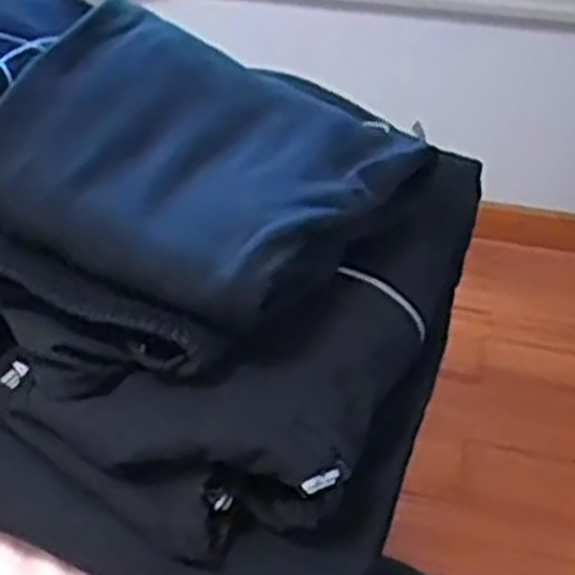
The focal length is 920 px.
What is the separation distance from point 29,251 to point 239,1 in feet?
3.745

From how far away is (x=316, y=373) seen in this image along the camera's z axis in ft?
1.978

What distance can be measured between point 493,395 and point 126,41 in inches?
40.41

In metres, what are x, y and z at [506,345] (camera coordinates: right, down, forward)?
(0.389, 0.103, 1.627)

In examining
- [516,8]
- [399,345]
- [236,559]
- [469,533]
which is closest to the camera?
[236,559]

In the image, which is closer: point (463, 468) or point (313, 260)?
point (313, 260)

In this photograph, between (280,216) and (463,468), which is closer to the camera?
(280,216)

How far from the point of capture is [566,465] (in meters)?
1.416

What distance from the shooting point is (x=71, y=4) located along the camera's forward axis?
81.2cm

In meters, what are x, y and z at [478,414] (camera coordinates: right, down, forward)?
(0.307, 0.204, 1.480)

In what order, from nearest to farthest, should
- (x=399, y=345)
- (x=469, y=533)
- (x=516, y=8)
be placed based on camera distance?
(x=399, y=345) < (x=469, y=533) < (x=516, y=8)

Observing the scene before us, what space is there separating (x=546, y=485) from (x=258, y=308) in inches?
37.40

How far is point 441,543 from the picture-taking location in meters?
1.288

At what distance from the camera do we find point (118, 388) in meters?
0.589

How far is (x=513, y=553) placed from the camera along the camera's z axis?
1291 mm

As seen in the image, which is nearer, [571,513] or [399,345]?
[399,345]

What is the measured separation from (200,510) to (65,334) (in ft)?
0.466

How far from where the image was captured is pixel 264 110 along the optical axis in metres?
0.674

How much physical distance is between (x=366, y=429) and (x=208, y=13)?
4.008 ft

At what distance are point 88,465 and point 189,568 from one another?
9.0 centimetres

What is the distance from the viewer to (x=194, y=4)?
1660mm

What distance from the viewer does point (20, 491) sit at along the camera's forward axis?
59.6 cm

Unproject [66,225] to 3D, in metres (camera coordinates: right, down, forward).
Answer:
(-0.144, -0.040, 0.596)
